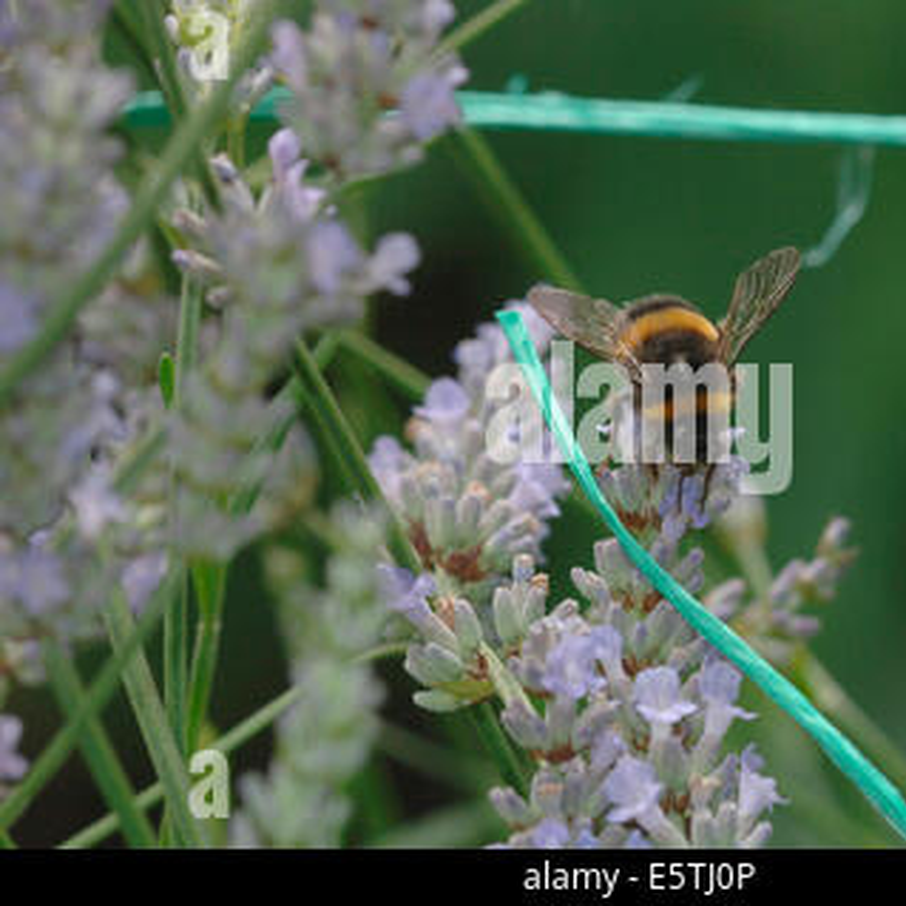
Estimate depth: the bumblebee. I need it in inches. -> 8.3 inches
